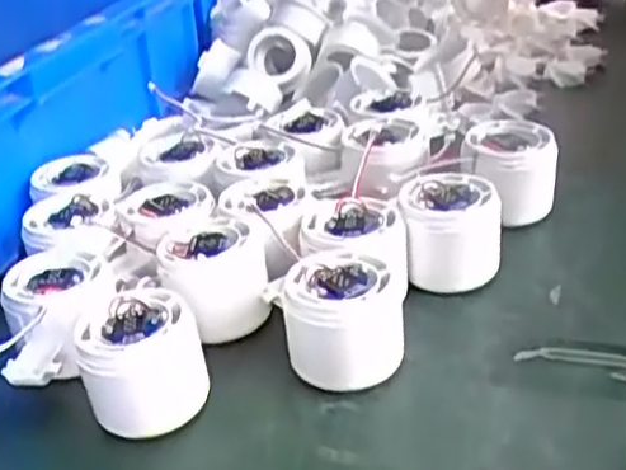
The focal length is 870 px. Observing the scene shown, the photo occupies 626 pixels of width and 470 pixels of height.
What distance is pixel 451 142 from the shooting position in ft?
1.792

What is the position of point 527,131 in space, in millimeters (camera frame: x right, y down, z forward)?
(136, -66, 559)

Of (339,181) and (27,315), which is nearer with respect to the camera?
(27,315)

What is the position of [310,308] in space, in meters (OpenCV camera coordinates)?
(-0.001, 0.035, 0.415)

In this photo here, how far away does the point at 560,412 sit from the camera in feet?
1.354

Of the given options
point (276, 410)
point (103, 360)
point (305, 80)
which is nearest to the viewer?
point (103, 360)

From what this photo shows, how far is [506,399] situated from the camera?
0.418 metres

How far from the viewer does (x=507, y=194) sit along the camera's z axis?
0.559m

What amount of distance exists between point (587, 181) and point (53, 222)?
14.51 inches

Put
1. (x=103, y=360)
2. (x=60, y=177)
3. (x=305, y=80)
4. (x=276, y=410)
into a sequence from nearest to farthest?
(x=103, y=360), (x=276, y=410), (x=60, y=177), (x=305, y=80)

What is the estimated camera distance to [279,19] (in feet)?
2.361

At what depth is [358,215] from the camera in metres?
0.482

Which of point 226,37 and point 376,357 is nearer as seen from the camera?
point 376,357

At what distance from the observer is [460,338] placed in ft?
1.513

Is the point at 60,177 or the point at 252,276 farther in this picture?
the point at 60,177

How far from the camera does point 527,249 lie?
21.55 inches

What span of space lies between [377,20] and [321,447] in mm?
427

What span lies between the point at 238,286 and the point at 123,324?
7.2 cm

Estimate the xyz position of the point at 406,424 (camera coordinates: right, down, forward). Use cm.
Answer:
(4.5, 9.0, 41.8)

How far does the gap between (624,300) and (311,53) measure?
12.76 inches

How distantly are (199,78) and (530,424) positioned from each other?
0.432 meters

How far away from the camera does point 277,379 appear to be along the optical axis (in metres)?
0.441

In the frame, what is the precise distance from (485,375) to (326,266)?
0.095 metres
